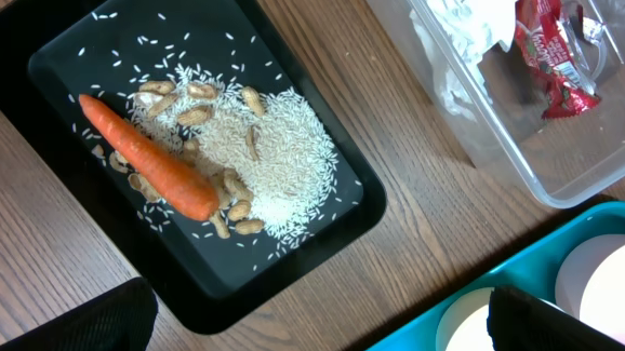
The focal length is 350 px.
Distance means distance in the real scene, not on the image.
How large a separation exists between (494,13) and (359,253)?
0.721 feet

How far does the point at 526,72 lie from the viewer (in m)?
0.30

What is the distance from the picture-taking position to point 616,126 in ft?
1.01

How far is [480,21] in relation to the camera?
253 mm

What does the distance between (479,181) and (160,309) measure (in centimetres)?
30.6

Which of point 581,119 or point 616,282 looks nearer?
point 616,282

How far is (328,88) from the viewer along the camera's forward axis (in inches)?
11.50

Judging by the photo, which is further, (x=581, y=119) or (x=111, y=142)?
(x=581, y=119)

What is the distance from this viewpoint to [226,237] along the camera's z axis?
0.994 feet

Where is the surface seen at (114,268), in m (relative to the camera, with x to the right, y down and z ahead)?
(-0.171, 0.080, 0.307)

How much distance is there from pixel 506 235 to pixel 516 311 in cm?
26.8

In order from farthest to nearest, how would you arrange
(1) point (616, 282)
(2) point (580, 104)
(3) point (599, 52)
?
(3) point (599, 52) → (1) point (616, 282) → (2) point (580, 104)

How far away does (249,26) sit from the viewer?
11.02 inches

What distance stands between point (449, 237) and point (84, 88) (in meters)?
0.33

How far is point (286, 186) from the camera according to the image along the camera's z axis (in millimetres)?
296

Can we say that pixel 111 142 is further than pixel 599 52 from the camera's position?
No

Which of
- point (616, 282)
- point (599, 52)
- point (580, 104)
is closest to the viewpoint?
point (580, 104)

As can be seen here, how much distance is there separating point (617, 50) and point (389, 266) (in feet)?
0.90

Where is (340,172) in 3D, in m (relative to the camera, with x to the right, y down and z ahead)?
(0.024, -0.003, 0.298)

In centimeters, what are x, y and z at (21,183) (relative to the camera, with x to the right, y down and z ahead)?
(-24.0, 0.6, 29.5)

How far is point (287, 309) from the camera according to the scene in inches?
12.52

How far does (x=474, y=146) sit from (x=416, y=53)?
0.09 m

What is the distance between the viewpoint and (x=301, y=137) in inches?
11.47
